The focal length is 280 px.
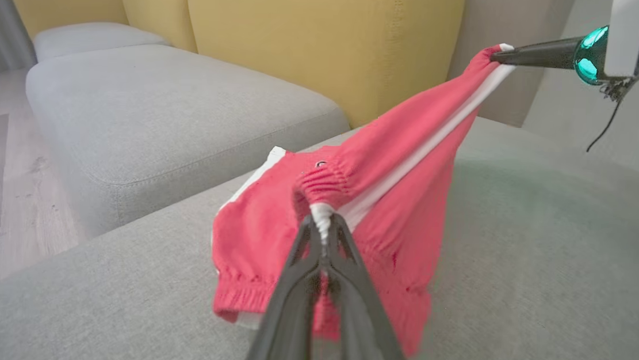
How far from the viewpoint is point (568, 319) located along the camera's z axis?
192 mm

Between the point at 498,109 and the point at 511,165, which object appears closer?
the point at 511,165

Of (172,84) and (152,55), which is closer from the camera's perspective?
(172,84)

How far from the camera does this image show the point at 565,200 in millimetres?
317

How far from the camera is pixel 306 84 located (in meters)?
0.85

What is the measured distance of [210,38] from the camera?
48.36 inches

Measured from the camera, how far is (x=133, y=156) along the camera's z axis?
0.44 metres

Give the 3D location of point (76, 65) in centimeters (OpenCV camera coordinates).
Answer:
(-74.6, -35.1, 86.8)

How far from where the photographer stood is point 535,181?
1.134 feet

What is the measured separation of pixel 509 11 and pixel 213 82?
28.91 inches

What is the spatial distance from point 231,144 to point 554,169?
1.650 feet

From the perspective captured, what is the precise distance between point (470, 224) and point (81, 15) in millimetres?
2723

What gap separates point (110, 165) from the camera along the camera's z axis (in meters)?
0.43

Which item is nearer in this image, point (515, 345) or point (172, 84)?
point (515, 345)

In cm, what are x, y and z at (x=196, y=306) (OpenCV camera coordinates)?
(-8.7, 9.0, 19.4)

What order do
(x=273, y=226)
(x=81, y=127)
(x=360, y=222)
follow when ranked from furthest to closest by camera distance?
(x=81, y=127), (x=273, y=226), (x=360, y=222)

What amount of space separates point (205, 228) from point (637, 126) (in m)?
1.09

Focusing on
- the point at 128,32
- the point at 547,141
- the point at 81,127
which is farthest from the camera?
the point at 128,32

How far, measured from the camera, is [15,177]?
0.98m

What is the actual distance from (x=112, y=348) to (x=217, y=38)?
4.107ft

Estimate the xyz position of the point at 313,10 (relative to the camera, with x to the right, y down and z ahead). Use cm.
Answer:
(-1.3, -42.8, 73.7)

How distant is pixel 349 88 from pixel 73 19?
2317 mm

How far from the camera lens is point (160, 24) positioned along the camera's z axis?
1579 millimetres
